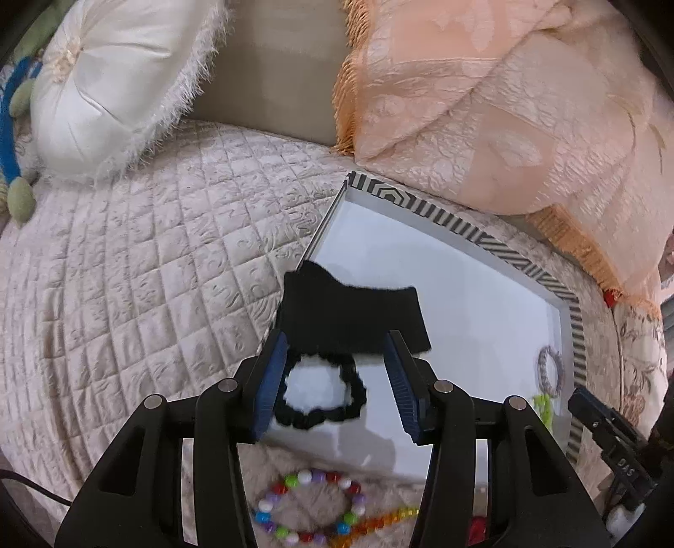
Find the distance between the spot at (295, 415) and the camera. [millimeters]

Roughly 147 mm from the viewpoint.

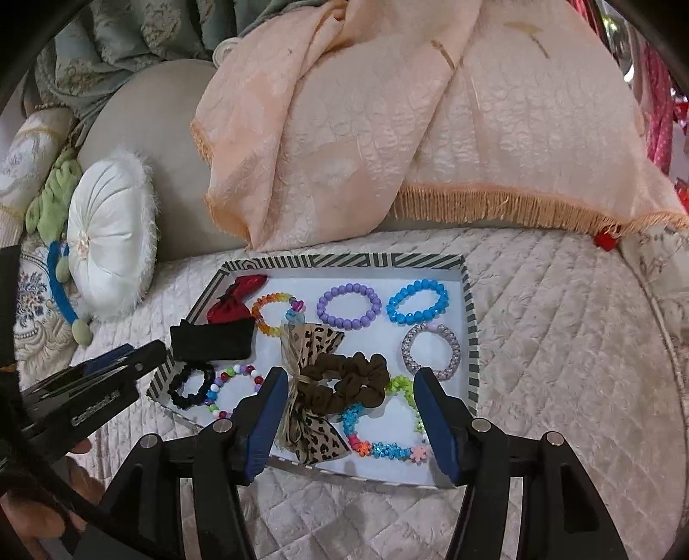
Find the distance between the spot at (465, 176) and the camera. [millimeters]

Roughly 287 mm from the viewpoint.

